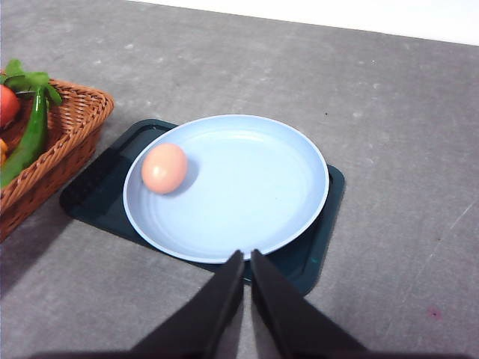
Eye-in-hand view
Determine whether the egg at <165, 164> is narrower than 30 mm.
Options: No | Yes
No
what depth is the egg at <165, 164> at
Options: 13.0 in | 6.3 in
13.0 in
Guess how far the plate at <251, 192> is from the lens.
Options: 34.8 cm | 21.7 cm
34.8 cm
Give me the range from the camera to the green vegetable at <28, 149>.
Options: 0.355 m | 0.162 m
0.355 m
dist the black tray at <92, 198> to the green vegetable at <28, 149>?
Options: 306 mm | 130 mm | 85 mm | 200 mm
85 mm
